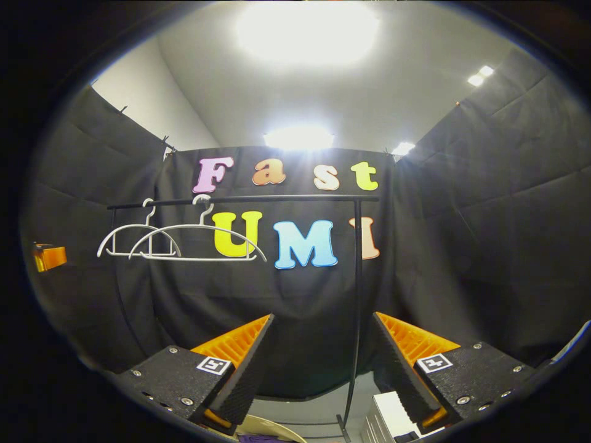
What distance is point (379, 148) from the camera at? Point (379, 148) sits about 304.8 centimetres away.
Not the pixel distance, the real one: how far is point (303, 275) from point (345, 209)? It comes to 52.9 centimetres.
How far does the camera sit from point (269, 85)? 181.0 centimetres from the camera.
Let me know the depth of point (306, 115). 240.5 centimetres.
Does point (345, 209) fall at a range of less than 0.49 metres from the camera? No.
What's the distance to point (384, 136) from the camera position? Maybe 267.9 centimetres.
